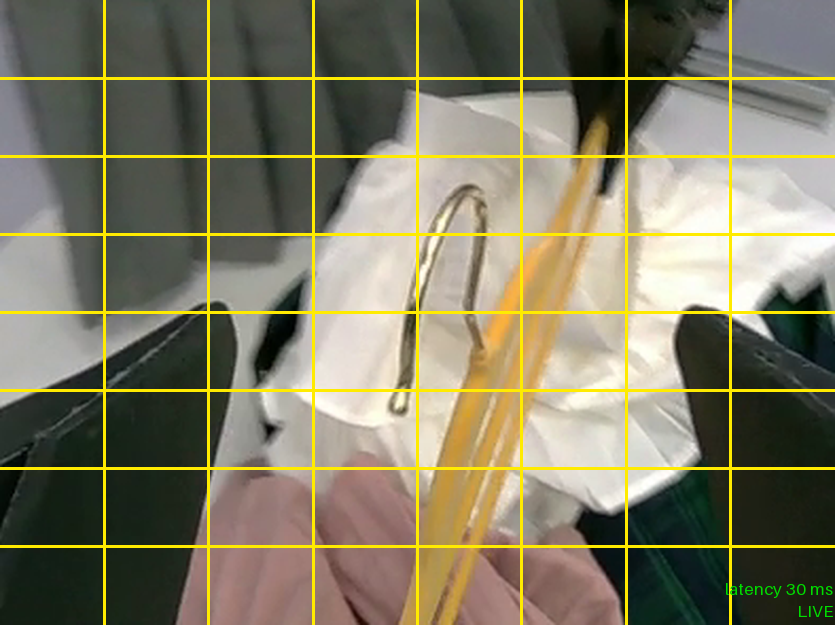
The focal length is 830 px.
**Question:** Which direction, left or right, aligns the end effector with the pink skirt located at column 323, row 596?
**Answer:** Pretty sure it's left.

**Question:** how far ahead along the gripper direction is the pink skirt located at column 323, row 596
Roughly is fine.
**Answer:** Approx. 3 cm.

